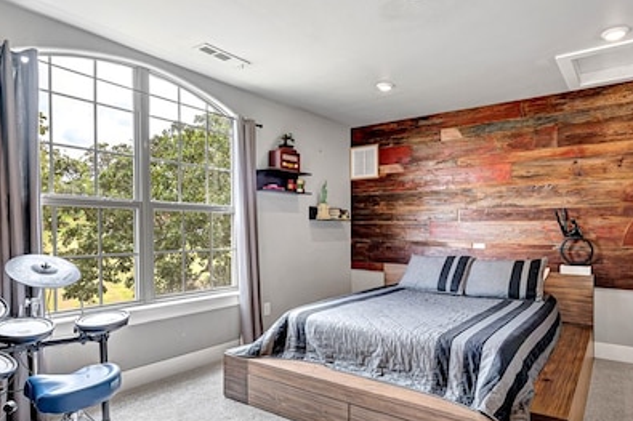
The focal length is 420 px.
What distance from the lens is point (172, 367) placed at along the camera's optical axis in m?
3.35

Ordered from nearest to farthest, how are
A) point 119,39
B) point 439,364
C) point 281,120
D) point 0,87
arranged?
point 439,364
point 0,87
point 119,39
point 281,120

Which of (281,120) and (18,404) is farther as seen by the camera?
(281,120)

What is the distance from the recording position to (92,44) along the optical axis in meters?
3.04

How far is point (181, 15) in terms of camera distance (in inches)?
106

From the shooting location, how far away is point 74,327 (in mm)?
2595

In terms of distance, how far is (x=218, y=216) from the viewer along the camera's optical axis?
12.7ft

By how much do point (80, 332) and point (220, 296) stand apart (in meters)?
1.43

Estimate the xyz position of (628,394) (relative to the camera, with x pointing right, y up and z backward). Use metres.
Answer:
(2.19, -1.30, -2.77)

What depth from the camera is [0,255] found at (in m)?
2.46

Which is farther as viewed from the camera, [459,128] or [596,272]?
[459,128]

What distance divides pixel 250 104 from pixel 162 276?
176 cm

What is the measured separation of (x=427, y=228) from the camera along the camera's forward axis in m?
4.70

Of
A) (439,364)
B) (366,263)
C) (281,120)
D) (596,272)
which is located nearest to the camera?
(439,364)

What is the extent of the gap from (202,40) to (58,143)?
1.17 meters

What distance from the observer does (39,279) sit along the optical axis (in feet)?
7.21

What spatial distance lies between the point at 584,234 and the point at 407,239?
1779mm

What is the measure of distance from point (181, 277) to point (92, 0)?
79.5 inches

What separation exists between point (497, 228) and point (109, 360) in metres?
3.62

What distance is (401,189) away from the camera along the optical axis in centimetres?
494

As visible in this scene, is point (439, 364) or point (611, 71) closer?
point (439, 364)

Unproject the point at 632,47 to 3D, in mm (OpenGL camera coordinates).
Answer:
(2347, 1202, -3091)

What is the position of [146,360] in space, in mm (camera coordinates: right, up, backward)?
(-1270, -1146, -3206)
